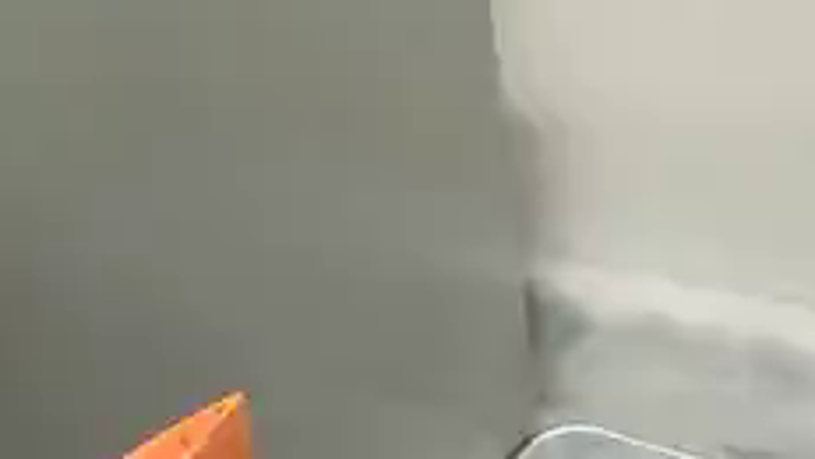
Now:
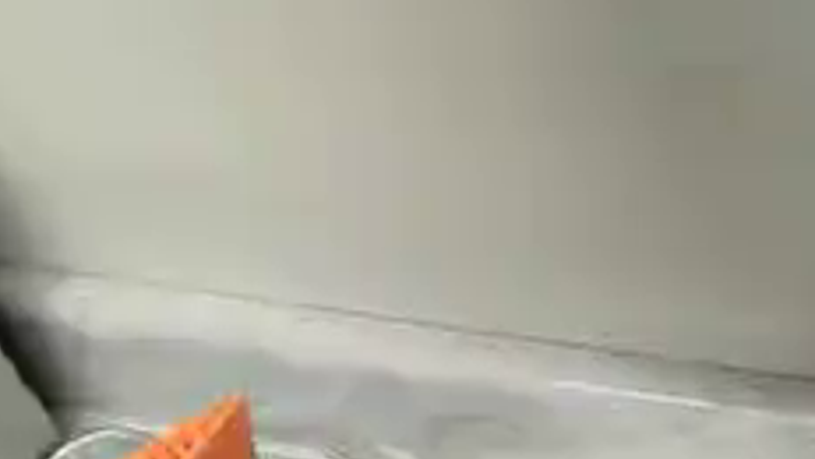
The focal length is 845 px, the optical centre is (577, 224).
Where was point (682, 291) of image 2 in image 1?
out of view
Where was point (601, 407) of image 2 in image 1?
out of view
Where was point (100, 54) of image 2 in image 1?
out of view
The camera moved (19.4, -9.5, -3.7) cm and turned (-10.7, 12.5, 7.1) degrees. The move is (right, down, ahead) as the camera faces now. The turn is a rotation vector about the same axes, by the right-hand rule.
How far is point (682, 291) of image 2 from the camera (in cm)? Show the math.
Match in image 1: out of view, so can't triangulate
Depth by eye ≈ 40.8 cm
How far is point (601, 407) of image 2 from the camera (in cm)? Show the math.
Match in image 1: out of view, so can't triangulate
Depth by eye ≈ 43.6 cm
